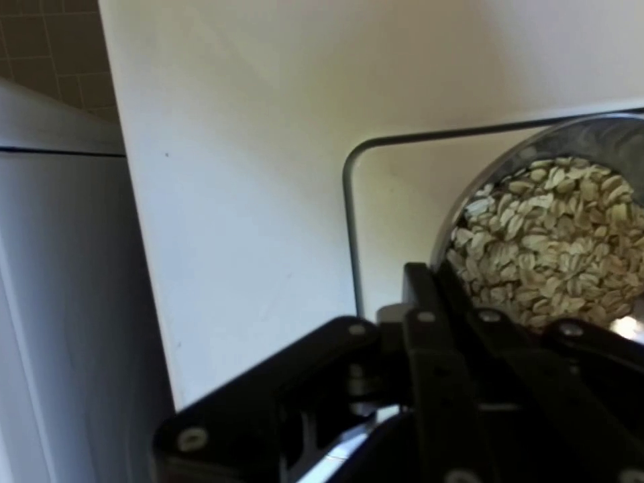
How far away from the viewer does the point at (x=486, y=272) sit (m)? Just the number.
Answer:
0.20
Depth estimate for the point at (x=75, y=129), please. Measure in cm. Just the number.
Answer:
35
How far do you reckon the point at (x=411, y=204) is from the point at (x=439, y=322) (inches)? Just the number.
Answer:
4
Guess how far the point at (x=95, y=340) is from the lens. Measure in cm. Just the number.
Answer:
30
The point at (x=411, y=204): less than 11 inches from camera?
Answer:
yes
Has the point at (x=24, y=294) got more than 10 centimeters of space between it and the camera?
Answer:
yes
